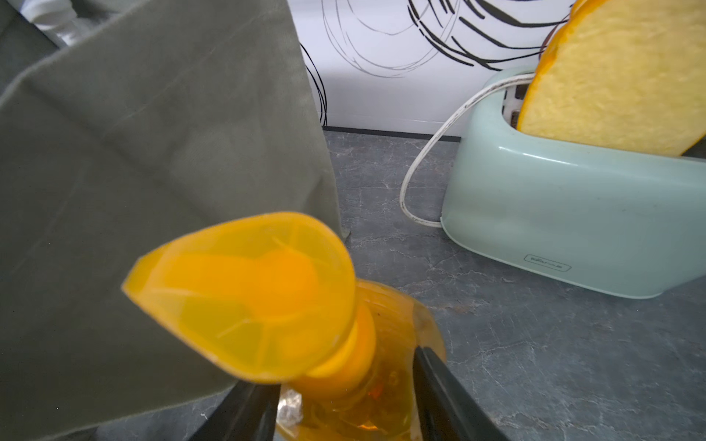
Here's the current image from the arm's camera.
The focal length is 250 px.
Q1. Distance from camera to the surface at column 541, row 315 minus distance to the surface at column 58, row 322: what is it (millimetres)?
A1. 179 mm.

